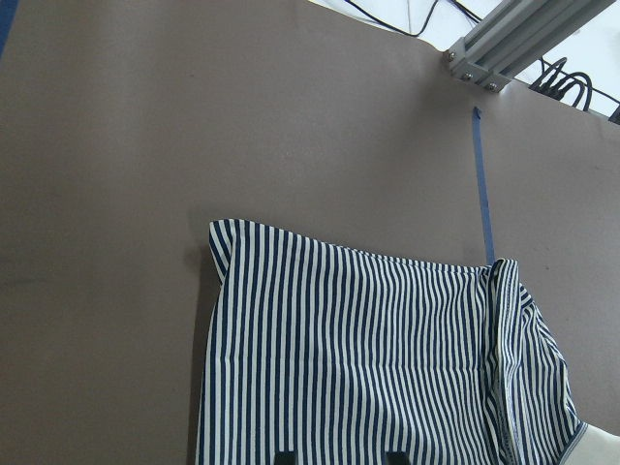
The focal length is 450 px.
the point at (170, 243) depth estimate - 29 centimetres.
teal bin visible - 0.
